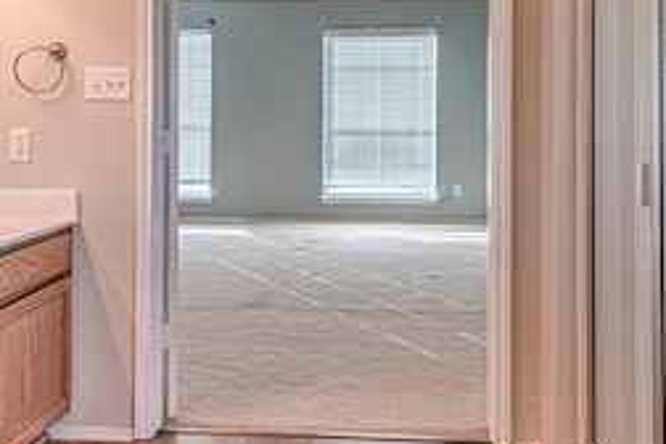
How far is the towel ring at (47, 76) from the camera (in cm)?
298.4
